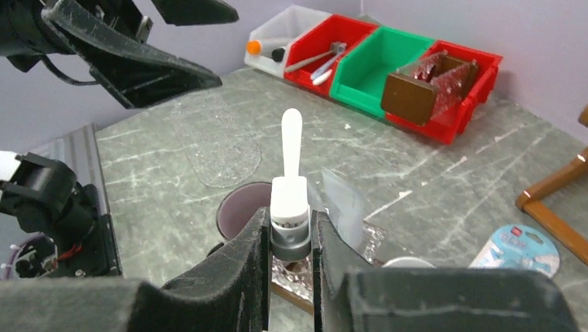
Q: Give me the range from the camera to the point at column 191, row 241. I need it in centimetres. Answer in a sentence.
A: The point at column 191, row 241 appears at a camera distance of 54.1 centimetres.
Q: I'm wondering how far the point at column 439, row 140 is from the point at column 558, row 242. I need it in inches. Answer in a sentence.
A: The estimated distance from the point at column 439, row 140 to the point at column 558, row 242 is 8.4 inches.
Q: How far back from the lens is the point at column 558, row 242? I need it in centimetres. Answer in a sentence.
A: Measured from the camera, the point at column 558, row 242 is 43.3 centimetres away.
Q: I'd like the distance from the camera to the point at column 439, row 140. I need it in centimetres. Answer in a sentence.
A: From the lens, the point at column 439, row 140 is about 55.1 centimetres away.
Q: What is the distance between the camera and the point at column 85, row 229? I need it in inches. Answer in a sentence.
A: Relative to the camera, the point at column 85, row 229 sits at a depth of 21.9 inches.
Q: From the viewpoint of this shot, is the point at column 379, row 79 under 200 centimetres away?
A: Yes
